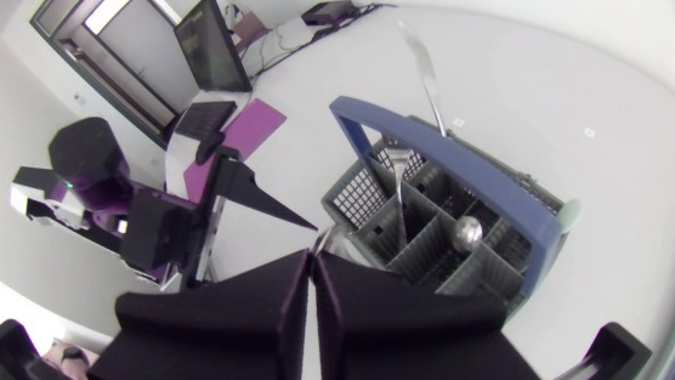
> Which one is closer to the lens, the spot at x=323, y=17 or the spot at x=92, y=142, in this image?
spot at x=92, y=142
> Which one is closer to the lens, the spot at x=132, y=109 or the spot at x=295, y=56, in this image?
spot at x=295, y=56
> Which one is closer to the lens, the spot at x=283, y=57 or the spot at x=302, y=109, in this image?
spot at x=302, y=109
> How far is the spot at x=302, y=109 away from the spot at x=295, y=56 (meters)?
0.364
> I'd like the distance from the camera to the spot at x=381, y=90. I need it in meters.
0.553
